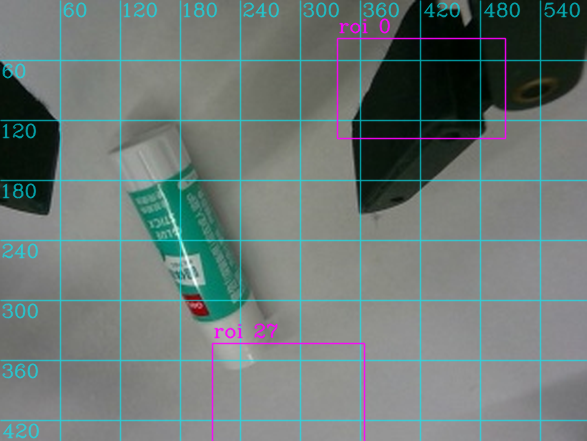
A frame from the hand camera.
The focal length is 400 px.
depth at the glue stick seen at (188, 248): 14 centimetres
